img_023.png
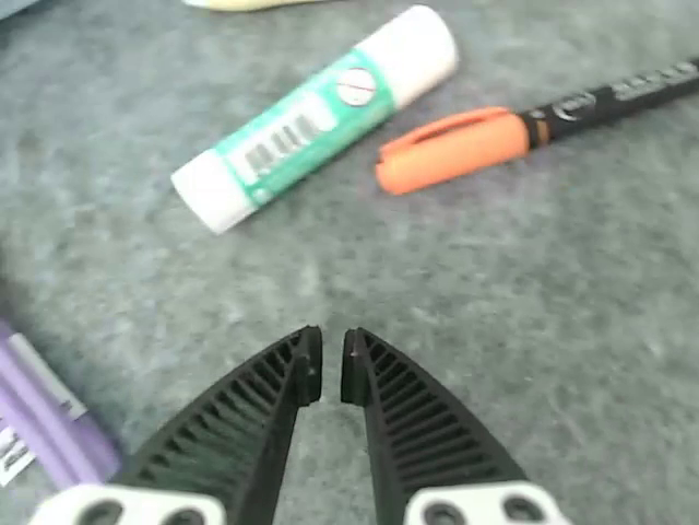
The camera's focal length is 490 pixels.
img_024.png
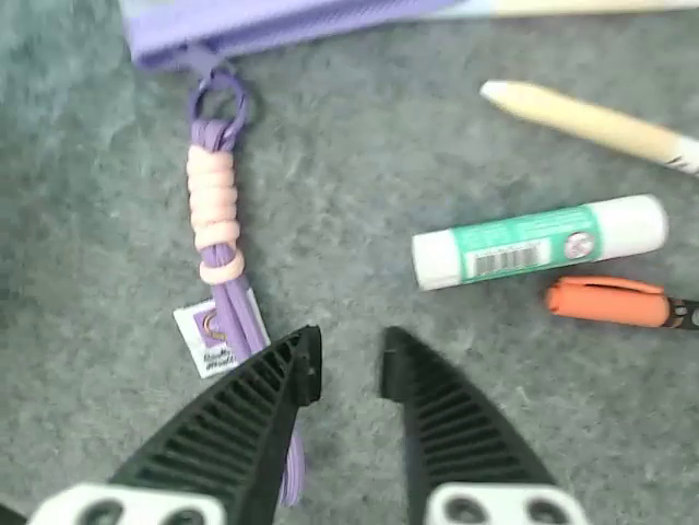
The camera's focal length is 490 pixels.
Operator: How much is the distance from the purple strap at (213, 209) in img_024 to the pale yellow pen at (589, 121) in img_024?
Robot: 13.3 centimetres
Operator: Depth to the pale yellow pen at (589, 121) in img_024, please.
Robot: 17.2 centimetres
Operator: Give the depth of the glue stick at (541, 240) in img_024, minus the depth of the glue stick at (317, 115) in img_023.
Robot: 4.0 centimetres
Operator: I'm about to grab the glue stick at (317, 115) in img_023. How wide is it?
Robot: 1.9 centimetres
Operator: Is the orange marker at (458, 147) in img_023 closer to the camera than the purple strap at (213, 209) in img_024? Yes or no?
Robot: yes
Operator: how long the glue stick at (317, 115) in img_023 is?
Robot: 8.2 centimetres
